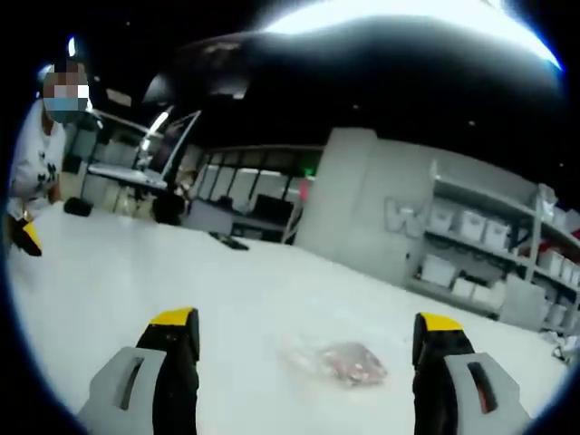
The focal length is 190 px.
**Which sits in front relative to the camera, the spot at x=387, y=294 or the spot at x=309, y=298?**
The spot at x=309, y=298.

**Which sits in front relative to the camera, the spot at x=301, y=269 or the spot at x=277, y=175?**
The spot at x=301, y=269.

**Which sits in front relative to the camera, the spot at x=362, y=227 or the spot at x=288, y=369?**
The spot at x=288, y=369.

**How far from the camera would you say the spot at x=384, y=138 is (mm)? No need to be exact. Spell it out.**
Two thousand six hundred eighty-four millimetres.

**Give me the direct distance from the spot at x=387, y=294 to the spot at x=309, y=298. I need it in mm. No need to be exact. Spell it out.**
Three hundred eighty-five millimetres.

